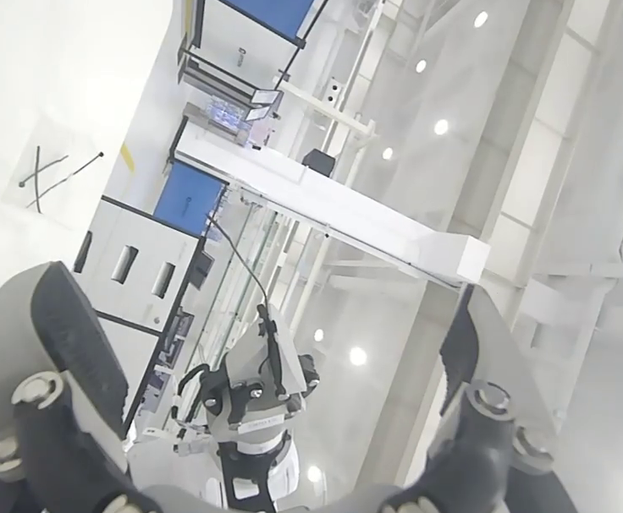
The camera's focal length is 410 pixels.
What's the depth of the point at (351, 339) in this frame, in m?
4.916 meters or so.
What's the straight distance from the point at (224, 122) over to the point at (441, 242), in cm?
Straight line: 239.9 centimeters.
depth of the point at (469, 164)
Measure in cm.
About 422.0 centimeters from the camera.
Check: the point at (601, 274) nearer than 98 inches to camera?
no
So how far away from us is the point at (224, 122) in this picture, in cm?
Its depth is about 369.2 centimeters.
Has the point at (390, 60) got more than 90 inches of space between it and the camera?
yes
